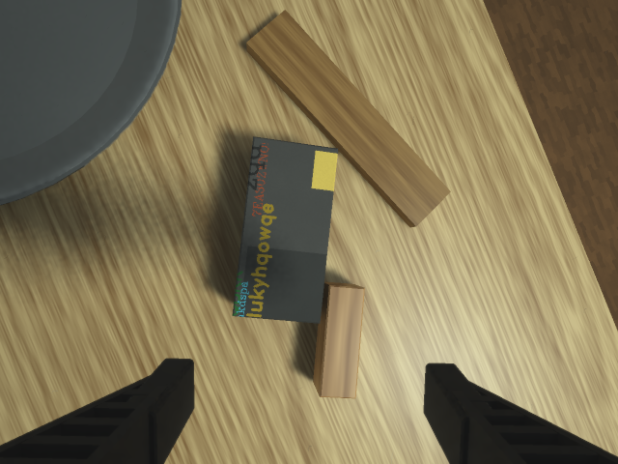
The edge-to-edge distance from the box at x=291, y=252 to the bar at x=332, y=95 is 1 centimetre.
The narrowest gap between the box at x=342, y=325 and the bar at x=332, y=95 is 5 centimetres.
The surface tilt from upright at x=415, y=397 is 90°.
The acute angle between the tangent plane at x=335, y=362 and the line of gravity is 90°.
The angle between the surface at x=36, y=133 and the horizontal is 0°.
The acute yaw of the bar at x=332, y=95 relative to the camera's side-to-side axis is 46°.
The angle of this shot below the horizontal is 82°.
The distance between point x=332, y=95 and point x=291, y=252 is 10 centimetres.
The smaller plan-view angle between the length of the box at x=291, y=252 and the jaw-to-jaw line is 85°.
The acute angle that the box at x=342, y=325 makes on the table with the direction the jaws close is 86°.
